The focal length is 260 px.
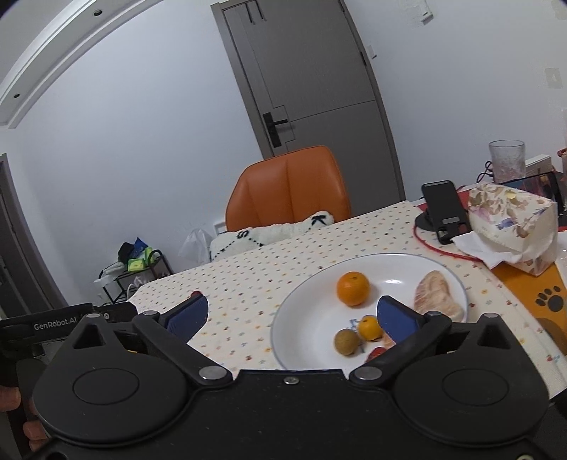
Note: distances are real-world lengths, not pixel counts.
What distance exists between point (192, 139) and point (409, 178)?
1.463 m

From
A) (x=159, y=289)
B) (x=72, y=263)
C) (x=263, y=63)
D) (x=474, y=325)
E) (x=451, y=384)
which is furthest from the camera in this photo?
(x=72, y=263)

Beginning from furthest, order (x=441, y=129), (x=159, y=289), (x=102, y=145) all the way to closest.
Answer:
(x=102, y=145) → (x=441, y=129) → (x=159, y=289)

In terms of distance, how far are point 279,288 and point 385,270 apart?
0.170m

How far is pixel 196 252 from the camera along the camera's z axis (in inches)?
63.44

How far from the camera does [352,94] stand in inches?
60.22

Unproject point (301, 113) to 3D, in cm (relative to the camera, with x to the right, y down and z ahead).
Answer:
(6.2, -77.3, 157.4)

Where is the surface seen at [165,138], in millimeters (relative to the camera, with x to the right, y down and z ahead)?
(-875, -661, 1605)

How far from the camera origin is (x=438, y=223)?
376mm

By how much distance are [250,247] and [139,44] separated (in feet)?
5.919

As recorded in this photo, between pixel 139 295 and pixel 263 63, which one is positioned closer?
pixel 139 295

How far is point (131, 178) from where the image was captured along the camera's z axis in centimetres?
168.6

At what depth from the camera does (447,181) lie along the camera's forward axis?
0.397 meters

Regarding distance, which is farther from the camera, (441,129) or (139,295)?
(441,129)

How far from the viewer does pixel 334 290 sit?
330mm

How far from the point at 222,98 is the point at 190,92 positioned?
23.5cm

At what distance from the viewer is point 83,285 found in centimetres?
201.0

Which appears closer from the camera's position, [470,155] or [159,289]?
[159,289]

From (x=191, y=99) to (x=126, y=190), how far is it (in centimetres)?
84.4

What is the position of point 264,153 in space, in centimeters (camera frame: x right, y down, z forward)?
(-17.4, -52.2, 166.1)

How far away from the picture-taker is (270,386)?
53mm

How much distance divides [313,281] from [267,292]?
0.109m

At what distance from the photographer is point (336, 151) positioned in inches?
65.65
